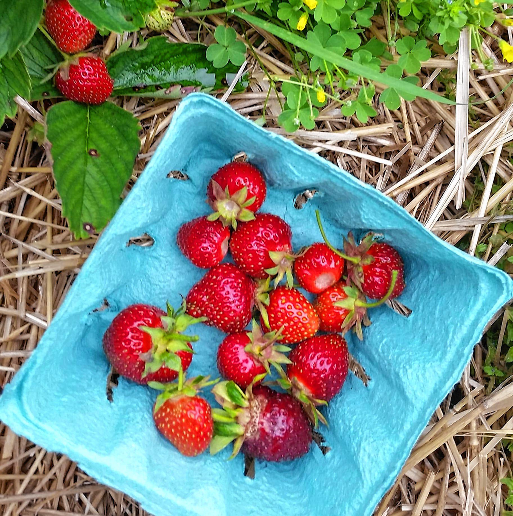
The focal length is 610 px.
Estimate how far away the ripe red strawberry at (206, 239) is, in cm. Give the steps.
Endpoints: (176, 237), (230, 237)
True span ≈ 2.2 cm
Apparent span = 230 - 176 = 54 px
Depth = focal length × true span / apparent span = 610 × 2.2 / 54 = 24.9 cm
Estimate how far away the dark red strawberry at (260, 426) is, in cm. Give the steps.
Endpoints: (213, 423), (309, 423)
True span ≈ 4.0 cm
Apparent span = 309 - 213 = 96 px
Depth = focal length × true span / apparent span = 610 × 4.0 / 96 = 25.4 cm
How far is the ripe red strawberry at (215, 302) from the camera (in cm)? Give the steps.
Endpoints: (226, 262), (226, 333)
True span ≈ 3.0 cm
Apparent span = 333 - 262 = 71 px
Depth = focal length × true span / apparent span = 610 × 3.0 / 71 = 25.8 cm
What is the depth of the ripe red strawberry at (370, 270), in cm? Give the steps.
Endpoints: (372, 232), (372, 299)
True span ≈ 2.9 cm
Apparent span = 299 - 232 = 67 px
Depth = focal length × true span / apparent span = 610 × 2.9 / 67 = 26.4 cm
